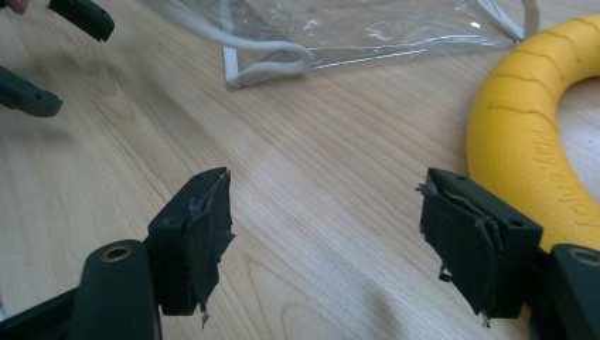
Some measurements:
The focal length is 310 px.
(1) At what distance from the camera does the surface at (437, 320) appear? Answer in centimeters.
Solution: 13.0 centimeters
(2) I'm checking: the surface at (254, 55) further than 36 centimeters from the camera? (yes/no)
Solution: no
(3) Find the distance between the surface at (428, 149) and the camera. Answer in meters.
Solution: 0.187 meters
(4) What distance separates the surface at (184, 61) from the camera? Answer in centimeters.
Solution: 26.3 centimeters
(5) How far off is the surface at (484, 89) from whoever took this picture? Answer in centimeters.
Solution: 17.2 centimeters
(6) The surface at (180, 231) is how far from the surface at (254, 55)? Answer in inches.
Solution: 8.8 inches
